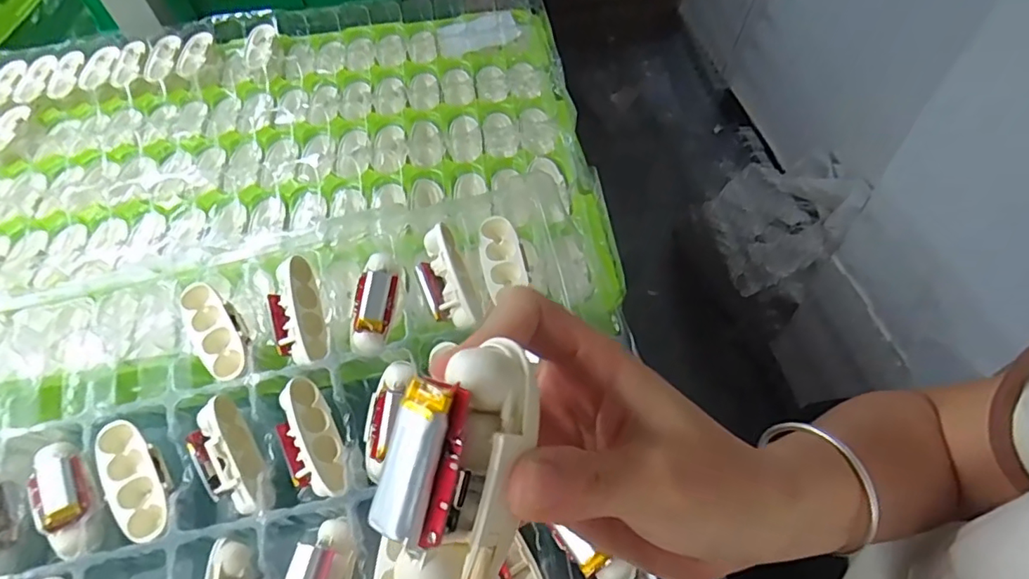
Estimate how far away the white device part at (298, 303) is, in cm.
31.6
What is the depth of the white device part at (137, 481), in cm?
28.3
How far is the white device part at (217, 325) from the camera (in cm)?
30.9
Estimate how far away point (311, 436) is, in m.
0.280
